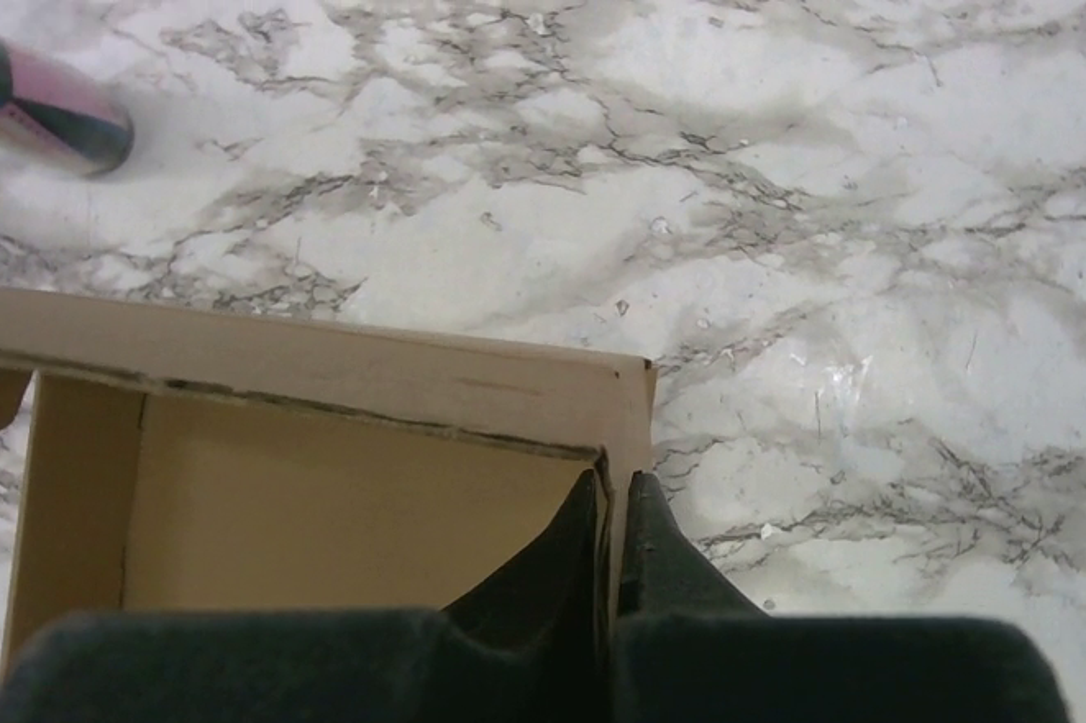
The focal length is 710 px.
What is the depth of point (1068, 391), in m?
0.356
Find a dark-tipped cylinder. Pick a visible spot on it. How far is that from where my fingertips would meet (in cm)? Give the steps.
Where the fingertips would meet: pixel (625, 488), depth ≈ 14.9 cm
Dark-tipped cylinder: pixel (25, 102), depth ≈ 30.1 cm
Ahead = object depth − fingertip depth = 30.1 − 14.9 = 15.2 cm
Right of the fingertips ≈ -26.2 cm
Down from the fingertips ≈ -14.5 cm
Distance = √(ahead² + right² + down²) = √(15.2² + (-26.2)² + (-14.5)²) = 33.6 cm
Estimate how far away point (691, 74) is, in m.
0.358
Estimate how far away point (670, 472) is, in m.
0.358
